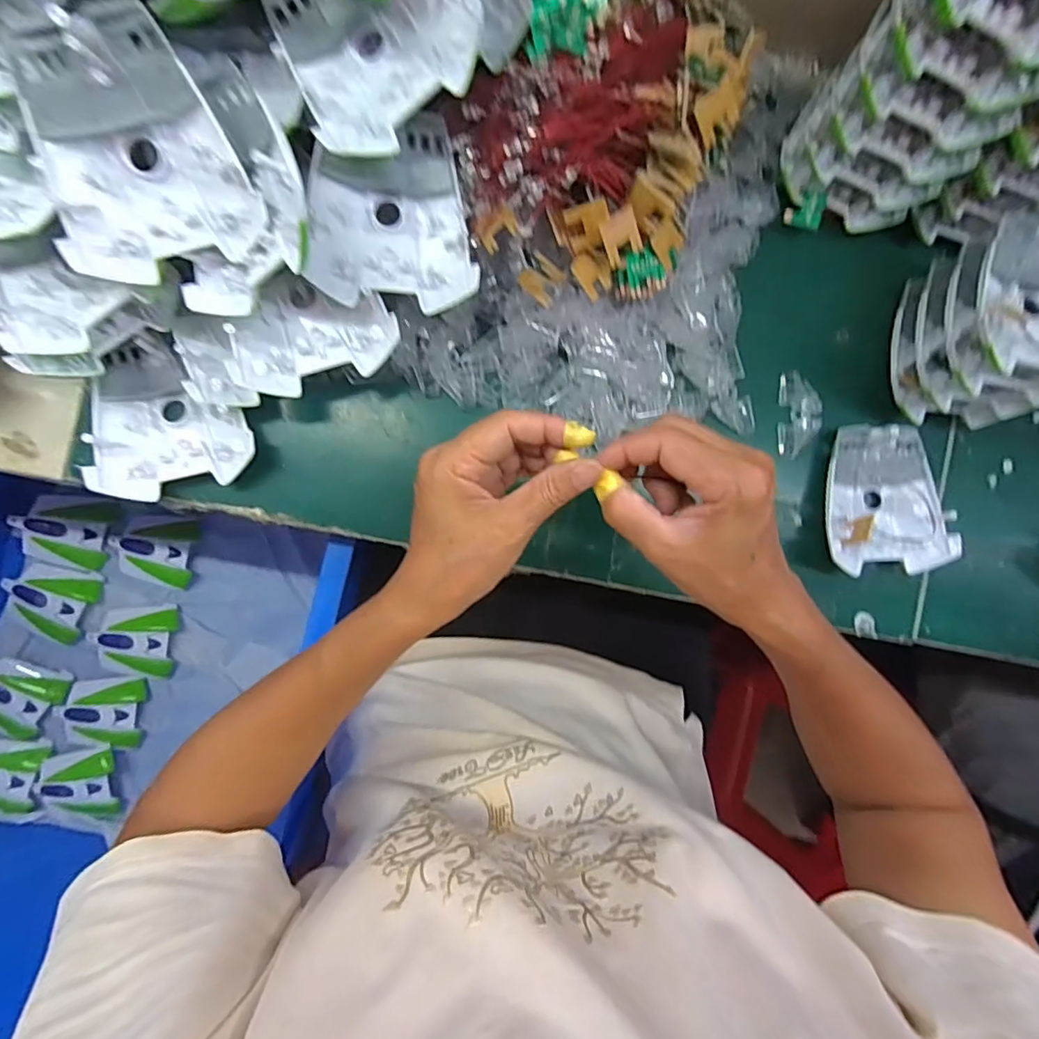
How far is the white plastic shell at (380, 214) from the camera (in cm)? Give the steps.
Edge pixels: (424, 113), (425, 315)
Actual size ≈ 12.0 cm
Size in pixels = sqrt((425 - 424)^2 + (315 - 113)^2) = 202 px
Focal length ≈ 550 px
Depth = focal length * actual size / size in pixels = 550 * 12.0 / 202 = 32.7 cm
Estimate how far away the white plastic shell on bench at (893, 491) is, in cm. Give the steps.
Edge pixels: (907, 425), (907, 574)
Actual size ≈ 11.3 cm
Size in pixels = 574 - 425 = 149 px
Depth = focal length * actual size / size in pixels = 550 * 11.3 / 149 = 41.7 cm
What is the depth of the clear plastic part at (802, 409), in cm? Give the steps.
Edge pixels: (795, 371), (793, 459)
Actual size ≈ 6.8 cm
Size in pixels = sqrt((795 - 793)^2 + (459 - 371)^2) = 88 px
Depth = focal length * actual size / size in pixels = 550 * 6.8 / 88 = 42.5 cm
